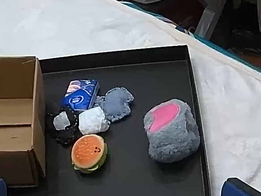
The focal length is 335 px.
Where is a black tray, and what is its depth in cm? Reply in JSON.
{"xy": [164, 195], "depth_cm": 40.4}
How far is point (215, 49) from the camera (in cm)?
57.5
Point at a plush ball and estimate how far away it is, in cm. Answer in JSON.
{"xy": [171, 133], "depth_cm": 39.2}
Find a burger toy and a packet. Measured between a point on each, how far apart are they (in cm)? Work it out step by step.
Burger toy: at (89, 153), depth ≈ 43.7 cm
Packet: at (79, 95), depth ≈ 52.4 cm
Difference in the image plane ≈ 8.1 cm
Depth difference = 52.4 - 43.7 = 8.7 cm
Total distance = √(difference in the image plane² + depth difference²) = √(8.1² + 8.7²) = 11.9 cm
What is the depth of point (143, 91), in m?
0.53
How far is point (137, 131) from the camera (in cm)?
48.2
